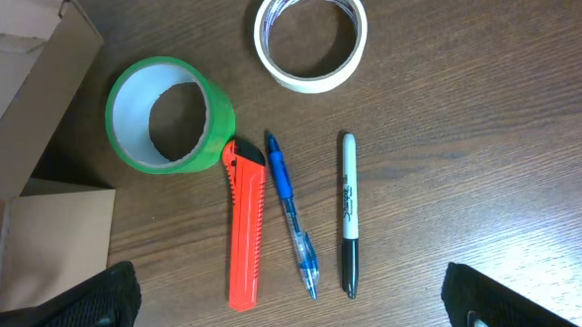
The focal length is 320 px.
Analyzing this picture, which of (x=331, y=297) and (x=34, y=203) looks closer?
(x=34, y=203)

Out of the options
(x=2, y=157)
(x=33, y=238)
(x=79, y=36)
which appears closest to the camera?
(x=2, y=157)

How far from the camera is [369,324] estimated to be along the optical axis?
27.2cm

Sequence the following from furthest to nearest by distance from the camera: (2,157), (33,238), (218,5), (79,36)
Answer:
(218,5), (79,36), (33,238), (2,157)

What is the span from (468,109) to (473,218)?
0.298 feet

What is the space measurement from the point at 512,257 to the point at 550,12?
20.2cm

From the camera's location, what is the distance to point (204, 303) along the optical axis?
0.291 metres

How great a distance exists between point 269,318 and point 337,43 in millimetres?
248

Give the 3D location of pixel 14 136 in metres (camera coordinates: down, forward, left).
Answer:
(-0.017, 0.205, 0.177)

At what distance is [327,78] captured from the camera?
252mm

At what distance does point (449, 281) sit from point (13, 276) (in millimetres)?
258

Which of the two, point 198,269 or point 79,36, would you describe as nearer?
point 79,36

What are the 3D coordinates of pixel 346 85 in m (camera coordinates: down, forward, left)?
(-0.068, 0.276, -0.048)

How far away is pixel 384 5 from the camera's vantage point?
27.3 centimetres

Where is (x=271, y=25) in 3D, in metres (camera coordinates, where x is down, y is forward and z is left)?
(-0.122, 0.280, 0.017)

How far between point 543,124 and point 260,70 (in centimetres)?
24.0

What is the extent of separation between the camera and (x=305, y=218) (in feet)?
0.917

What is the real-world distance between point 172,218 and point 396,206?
200 millimetres

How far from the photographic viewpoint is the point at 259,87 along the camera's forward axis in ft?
0.938

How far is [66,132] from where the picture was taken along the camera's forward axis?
1.018 feet

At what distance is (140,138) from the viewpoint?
0.280 metres

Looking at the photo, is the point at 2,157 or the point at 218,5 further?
the point at 218,5

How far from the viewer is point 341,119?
0.907 ft
